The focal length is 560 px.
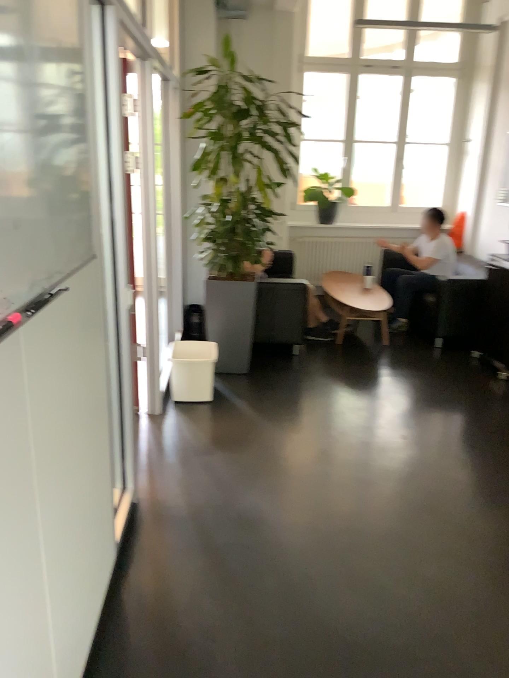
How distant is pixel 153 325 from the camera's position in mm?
3535

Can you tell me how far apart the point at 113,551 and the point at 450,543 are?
4.76 feet

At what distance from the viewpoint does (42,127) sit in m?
1.26

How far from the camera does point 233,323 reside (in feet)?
14.0

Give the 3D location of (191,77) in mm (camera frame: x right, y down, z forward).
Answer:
(-420, -1714, 3795)

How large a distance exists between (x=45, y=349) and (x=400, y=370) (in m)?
3.61

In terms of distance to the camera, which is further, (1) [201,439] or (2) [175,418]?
(2) [175,418]

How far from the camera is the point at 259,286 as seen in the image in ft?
15.1

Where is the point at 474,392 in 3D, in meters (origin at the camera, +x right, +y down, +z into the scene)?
(1.65, 0.45, 4.21)

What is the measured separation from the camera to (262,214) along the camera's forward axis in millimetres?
4094

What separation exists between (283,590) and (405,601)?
1.52 feet

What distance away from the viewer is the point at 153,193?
10.7 feet

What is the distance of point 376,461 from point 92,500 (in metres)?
1.77

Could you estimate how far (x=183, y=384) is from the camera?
3.79 m

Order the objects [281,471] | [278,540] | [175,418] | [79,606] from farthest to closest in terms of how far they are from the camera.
[175,418] → [281,471] → [278,540] → [79,606]

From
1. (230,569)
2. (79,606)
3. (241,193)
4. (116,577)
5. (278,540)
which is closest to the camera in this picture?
(79,606)

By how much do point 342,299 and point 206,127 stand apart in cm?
182

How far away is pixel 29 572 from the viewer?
1.22m

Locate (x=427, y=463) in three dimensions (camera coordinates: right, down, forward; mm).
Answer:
(964, 735, 3141)

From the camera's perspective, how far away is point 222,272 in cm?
415

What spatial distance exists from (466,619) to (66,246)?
1.90 metres

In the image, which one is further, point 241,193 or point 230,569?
point 241,193

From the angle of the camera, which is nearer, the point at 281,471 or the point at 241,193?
the point at 281,471
